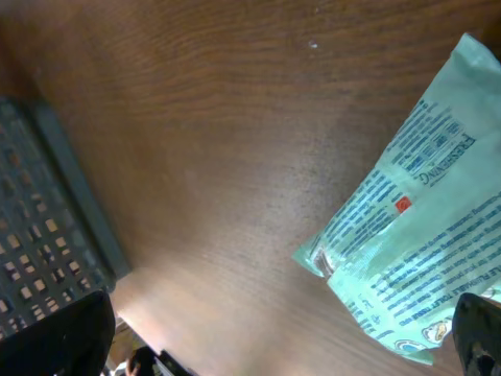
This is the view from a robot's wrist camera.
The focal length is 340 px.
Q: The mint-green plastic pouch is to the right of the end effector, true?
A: Yes
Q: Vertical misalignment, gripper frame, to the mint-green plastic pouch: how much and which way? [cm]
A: Up 2.4 cm
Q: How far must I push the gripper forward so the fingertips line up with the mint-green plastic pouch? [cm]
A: 1.2 cm
